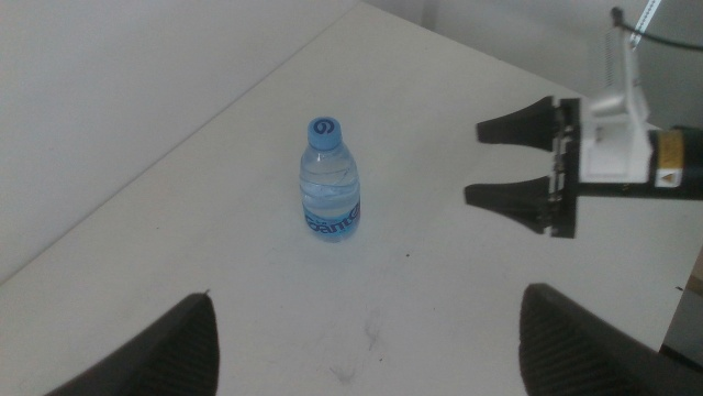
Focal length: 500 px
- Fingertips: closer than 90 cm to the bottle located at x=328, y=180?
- yes
